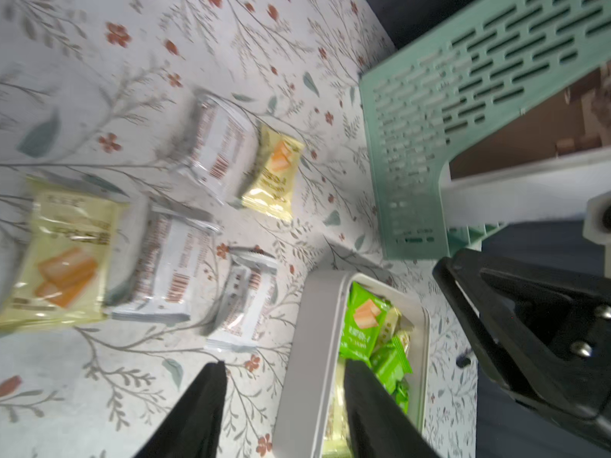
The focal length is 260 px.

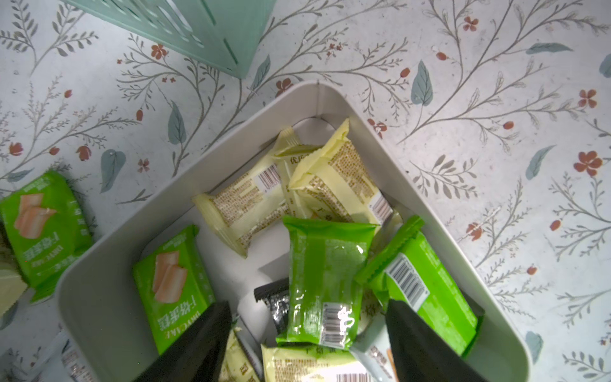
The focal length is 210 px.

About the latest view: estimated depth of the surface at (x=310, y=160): 12.2 cm
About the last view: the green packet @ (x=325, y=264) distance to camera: 12.4 cm
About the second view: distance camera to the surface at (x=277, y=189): 14.6 cm
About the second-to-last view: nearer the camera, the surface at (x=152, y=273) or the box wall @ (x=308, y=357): the surface at (x=152, y=273)
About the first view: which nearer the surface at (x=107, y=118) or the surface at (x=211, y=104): the surface at (x=107, y=118)
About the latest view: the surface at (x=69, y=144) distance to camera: 17.1 cm
